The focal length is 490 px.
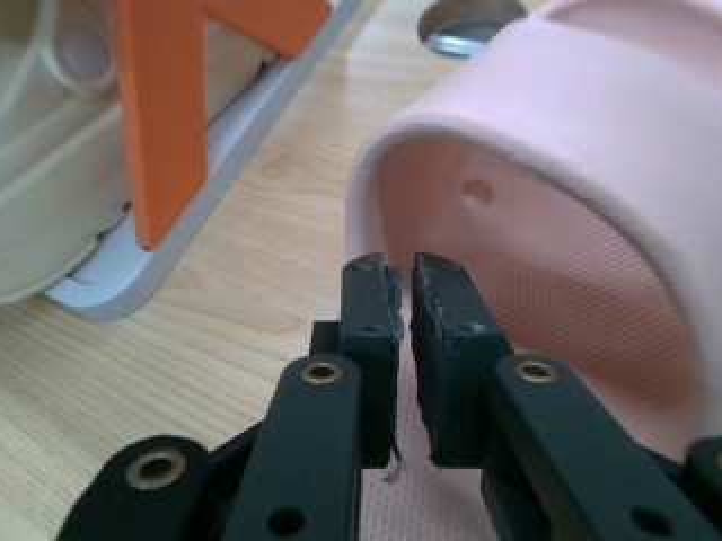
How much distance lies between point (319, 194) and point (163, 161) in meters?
0.059

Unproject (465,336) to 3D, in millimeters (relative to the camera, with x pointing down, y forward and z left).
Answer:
(10, 74, -16)

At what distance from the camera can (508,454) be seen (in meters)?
0.068

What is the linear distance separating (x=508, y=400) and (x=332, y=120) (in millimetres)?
174

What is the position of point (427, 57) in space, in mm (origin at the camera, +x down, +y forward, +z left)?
(-97, 223, -30)

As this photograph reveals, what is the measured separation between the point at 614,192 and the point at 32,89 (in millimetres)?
170

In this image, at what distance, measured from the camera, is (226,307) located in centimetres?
17.9

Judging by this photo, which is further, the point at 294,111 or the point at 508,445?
the point at 294,111

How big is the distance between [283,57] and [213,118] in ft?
0.145

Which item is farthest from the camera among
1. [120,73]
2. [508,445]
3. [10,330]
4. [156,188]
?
[10,330]

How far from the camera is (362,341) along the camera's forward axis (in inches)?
2.96

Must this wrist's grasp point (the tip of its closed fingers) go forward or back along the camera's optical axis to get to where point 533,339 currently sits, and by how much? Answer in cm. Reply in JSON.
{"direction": "forward", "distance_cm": 2.9}

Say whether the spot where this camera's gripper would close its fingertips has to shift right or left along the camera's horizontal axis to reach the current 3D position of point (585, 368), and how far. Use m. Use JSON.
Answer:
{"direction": "right", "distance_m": 0.051}

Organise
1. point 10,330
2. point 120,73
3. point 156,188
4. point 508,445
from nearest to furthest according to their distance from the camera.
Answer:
point 508,445, point 120,73, point 156,188, point 10,330

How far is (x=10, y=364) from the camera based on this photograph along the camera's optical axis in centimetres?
18.6

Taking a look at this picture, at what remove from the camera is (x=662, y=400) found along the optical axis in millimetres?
114

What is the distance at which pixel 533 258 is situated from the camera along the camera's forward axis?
15.0cm

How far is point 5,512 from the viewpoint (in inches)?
6.24

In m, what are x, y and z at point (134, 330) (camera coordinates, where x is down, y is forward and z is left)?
(0.022, 0.182, 0.085)

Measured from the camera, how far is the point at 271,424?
0.060m

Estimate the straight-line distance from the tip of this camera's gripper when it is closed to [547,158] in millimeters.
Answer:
44

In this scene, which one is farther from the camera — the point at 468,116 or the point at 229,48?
the point at 229,48

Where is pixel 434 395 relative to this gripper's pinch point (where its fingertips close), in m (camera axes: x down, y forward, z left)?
(0.014, -0.033, -0.003)

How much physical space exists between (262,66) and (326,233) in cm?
9.3

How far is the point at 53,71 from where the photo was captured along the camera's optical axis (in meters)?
0.155

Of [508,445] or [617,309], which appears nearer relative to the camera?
[508,445]

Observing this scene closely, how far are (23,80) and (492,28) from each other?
198 millimetres
